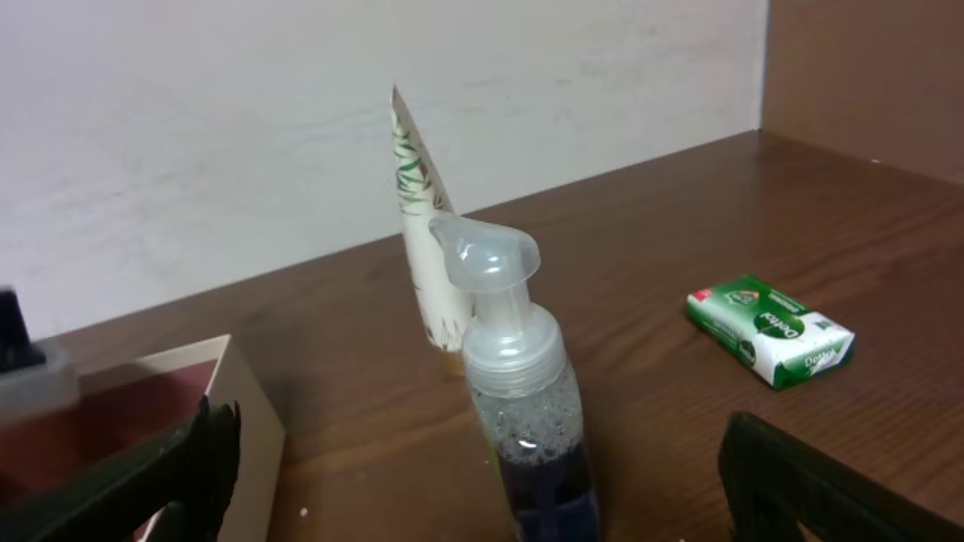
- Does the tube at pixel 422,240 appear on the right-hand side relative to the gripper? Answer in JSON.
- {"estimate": false}
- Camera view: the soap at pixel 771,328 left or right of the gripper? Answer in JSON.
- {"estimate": "right"}
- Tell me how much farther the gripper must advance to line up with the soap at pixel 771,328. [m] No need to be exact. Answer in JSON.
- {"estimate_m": 0.19}
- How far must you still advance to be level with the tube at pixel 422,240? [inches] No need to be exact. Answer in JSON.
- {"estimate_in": 9}
